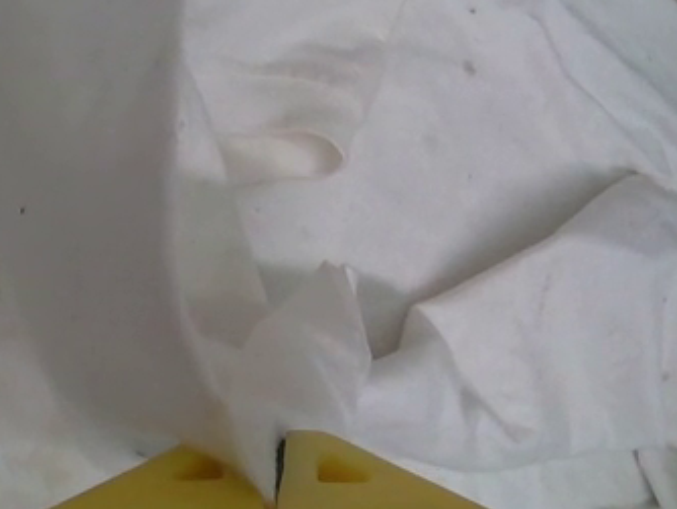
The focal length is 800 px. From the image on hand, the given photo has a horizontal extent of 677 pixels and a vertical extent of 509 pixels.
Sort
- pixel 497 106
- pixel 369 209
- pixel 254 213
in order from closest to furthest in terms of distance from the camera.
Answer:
1. pixel 254 213
2. pixel 369 209
3. pixel 497 106

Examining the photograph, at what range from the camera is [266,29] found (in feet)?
0.968

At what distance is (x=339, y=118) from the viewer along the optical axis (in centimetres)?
31.4

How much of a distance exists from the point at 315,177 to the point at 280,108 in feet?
0.099

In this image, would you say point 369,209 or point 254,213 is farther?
point 369,209

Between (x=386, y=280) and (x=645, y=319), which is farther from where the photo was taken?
(x=645, y=319)

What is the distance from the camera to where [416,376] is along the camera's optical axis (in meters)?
0.300

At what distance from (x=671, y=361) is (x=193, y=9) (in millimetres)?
271

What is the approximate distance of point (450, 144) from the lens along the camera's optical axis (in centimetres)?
35.1

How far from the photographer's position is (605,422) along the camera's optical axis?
37.2cm

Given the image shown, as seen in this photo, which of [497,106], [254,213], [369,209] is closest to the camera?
[254,213]

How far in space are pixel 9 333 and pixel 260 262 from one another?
0.305 feet

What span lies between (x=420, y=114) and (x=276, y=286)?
10.0 cm

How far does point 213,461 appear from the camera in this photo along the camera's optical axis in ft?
0.279

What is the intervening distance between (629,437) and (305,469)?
33.2 cm

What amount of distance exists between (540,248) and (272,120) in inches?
5.16

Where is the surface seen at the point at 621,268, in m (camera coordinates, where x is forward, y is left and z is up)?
(0.367, -0.124, -0.005)

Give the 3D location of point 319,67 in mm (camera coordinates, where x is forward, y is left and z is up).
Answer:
(308, 8, 73)

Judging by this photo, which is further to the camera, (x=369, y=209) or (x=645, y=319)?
(x=645, y=319)

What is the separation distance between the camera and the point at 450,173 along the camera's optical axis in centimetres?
35.1

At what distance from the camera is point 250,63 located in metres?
0.292

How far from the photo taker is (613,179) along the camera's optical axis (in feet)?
1.343

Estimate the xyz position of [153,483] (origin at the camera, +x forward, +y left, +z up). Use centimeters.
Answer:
(7.9, 1.8, -2.2)
